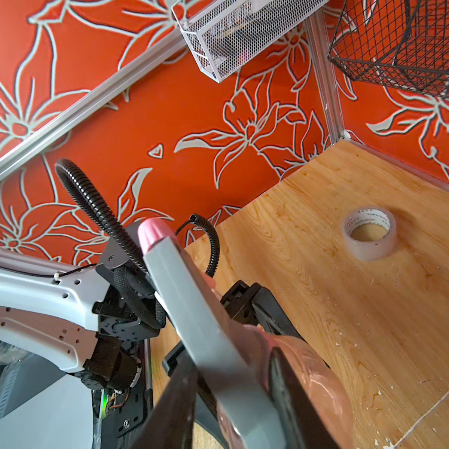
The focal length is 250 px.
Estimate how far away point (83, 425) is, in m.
0.541
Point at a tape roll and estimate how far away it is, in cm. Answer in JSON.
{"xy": [374, 250], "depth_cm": 46.2}
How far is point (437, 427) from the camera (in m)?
0.312
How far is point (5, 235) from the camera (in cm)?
64.2
